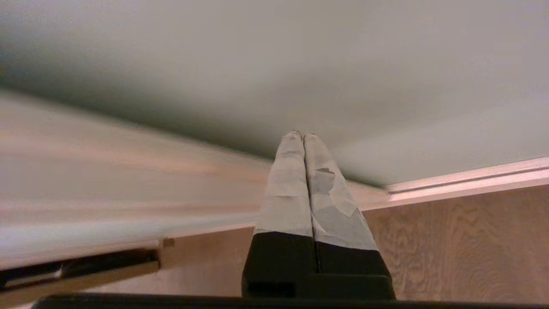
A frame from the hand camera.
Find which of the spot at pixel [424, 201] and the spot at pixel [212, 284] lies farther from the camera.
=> the spot at pixel [212, 284]
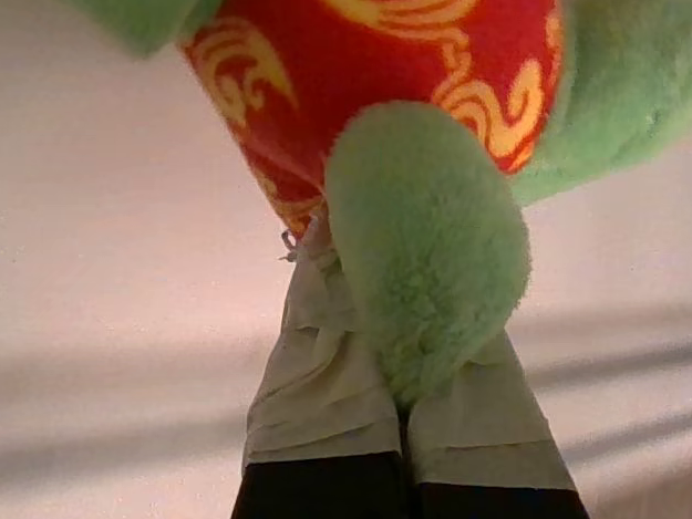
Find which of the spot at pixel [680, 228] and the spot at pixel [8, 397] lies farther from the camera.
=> the spot at pixel [680, 228]
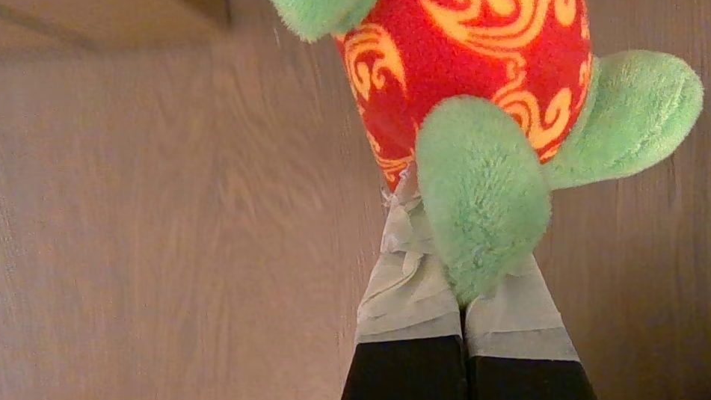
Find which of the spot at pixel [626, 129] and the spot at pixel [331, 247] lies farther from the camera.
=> the spot at pixel [331, 247]
